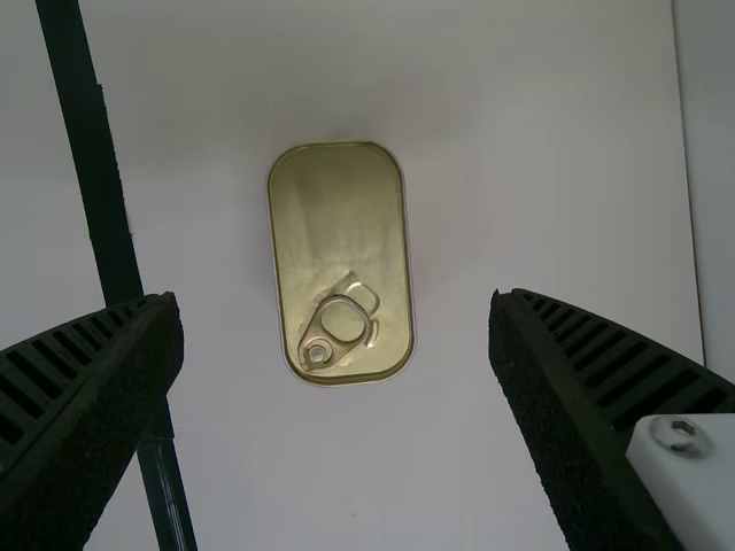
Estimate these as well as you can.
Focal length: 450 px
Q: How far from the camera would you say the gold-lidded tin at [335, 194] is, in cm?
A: Around 18.2 cm.
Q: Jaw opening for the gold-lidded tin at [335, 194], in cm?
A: Around 5.4 cm.
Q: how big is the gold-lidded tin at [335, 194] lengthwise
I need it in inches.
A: Around 3.9 in.
